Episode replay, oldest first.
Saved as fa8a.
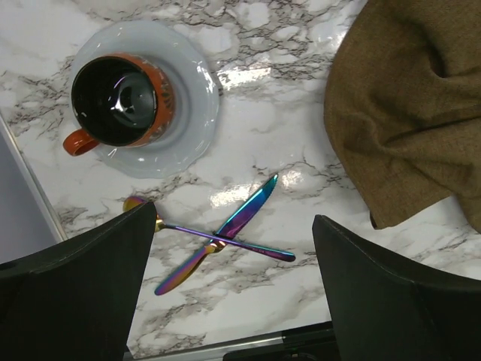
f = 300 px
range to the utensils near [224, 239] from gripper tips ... 197 mm
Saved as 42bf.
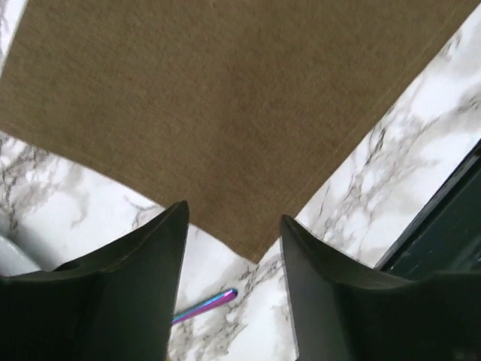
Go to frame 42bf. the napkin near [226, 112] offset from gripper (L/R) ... 6 mm left
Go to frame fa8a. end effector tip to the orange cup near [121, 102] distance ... 199 mm
